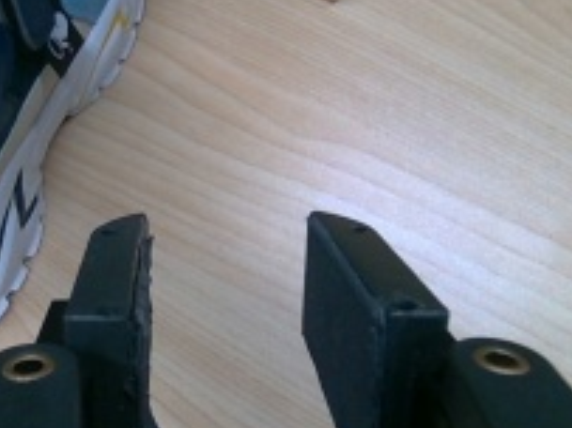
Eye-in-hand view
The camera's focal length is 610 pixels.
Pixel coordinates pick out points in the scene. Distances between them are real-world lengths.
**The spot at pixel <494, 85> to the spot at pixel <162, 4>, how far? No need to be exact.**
14 cm

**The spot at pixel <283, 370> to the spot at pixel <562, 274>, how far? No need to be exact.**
11 cm

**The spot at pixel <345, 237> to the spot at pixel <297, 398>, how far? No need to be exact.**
13 cm

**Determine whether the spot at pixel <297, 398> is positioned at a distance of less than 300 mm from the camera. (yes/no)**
yes

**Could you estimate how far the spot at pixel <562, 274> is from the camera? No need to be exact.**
24 cm

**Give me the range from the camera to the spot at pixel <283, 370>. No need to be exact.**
22 cm

